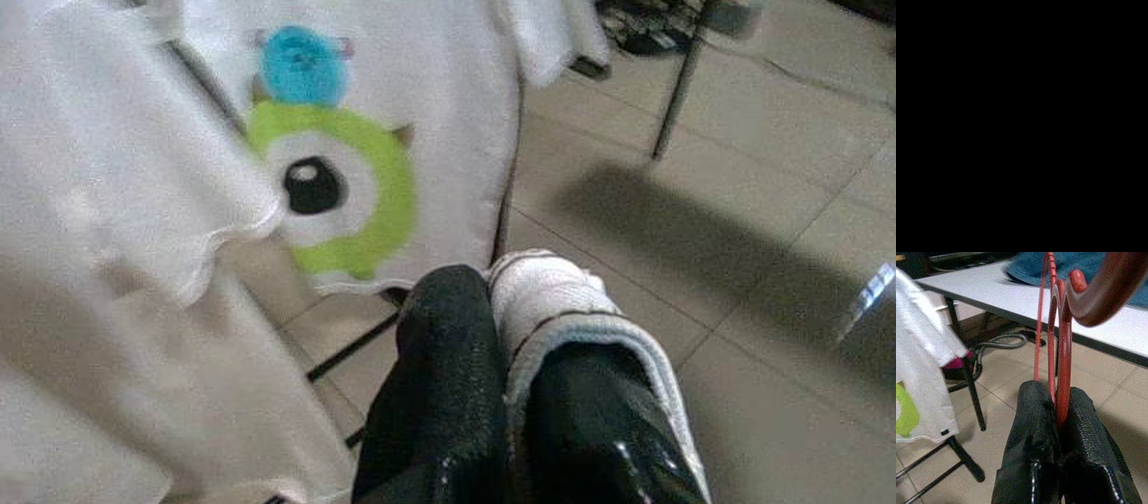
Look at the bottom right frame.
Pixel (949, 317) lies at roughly 69.8 cm from the camera.
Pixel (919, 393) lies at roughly 68.6 cm from the camera.
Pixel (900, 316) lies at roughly 53.1 cm from the camera.
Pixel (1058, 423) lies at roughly 7.1 cm from the camera.
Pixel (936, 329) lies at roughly 54.2 cm from the camera.
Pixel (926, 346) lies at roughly 56.4 cm from the camera.
